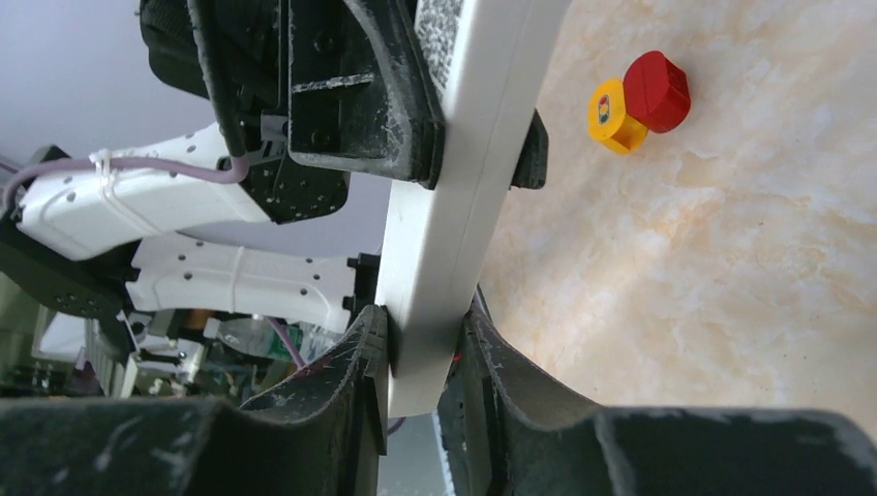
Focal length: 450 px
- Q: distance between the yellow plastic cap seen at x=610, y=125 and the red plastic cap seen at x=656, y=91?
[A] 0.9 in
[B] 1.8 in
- B
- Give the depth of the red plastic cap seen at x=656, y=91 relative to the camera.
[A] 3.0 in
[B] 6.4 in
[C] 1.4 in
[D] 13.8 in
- D
